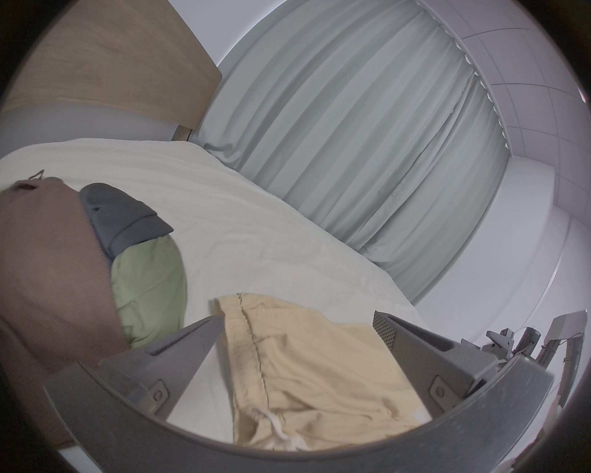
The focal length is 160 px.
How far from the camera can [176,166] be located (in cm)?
41.6

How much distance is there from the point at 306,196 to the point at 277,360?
3.363 ft

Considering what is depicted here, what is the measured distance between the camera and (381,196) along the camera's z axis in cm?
112.5

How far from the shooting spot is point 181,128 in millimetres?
687

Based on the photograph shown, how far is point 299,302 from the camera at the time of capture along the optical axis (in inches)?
11.84

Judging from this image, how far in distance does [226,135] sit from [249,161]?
0.711 ft

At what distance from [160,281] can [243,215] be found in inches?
14.12

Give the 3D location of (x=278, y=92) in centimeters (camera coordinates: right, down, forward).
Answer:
(-10.5, -87.9, 75.9)

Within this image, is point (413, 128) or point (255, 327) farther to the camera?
point (413, 128)

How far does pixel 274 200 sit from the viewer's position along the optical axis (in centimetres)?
90.6

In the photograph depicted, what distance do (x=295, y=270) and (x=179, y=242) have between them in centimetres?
26.3

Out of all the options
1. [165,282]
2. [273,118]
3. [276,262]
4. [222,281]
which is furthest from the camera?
[273,118]

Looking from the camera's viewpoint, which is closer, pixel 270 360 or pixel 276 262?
pixel 270 360

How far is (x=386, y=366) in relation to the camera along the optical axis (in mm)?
228

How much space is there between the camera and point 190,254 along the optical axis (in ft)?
0.727

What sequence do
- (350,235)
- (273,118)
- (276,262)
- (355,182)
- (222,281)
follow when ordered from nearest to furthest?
(222,281) → (276,262) → (273,118) → (355,182) → (350,235)

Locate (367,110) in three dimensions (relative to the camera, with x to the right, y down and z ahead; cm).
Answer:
(48.1, -84.2, 82.8)

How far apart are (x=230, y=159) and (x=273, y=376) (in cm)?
109.0

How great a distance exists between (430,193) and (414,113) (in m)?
0.663

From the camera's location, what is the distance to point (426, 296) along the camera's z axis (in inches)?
60.75

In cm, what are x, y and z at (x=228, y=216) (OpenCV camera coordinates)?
(-17.6, -5.5, 40.0)

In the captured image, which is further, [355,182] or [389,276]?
[389,276]

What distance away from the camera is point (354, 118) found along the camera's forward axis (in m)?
0.865
